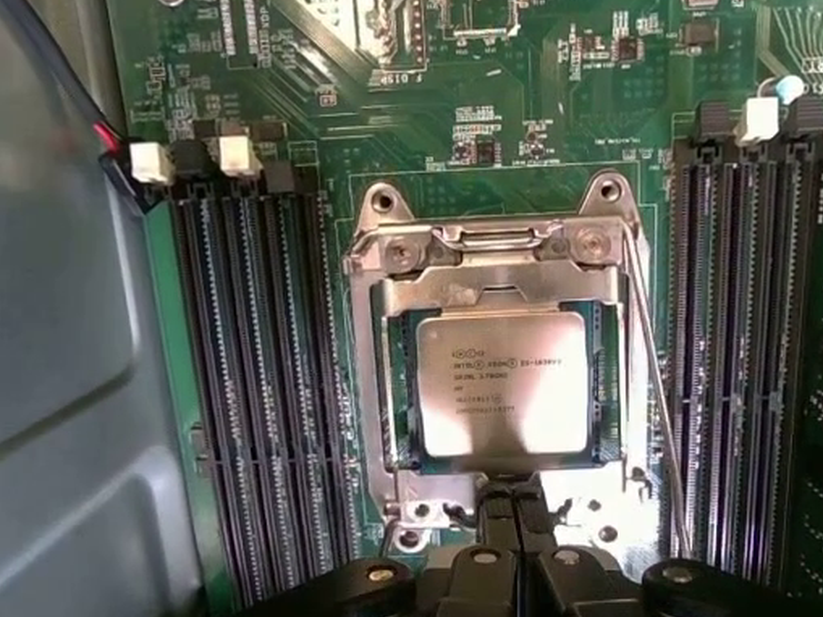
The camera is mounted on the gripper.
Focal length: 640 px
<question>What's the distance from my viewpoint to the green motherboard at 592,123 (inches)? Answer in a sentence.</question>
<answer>The green motherboard at 592,123 is at a depth of 6.0 inches.</answer>
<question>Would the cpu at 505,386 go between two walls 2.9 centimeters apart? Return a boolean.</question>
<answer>false</answer>
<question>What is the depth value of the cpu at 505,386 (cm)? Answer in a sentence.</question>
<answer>The z-distance from the camera to the cpu at 505,386 is 16.1 centimeters.</answer>
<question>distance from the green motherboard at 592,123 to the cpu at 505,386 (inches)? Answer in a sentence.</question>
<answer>Taking depth into account, the green motherboard at 592,123 and the cpu at 505,386 are 2.7 inches apart.</answer>
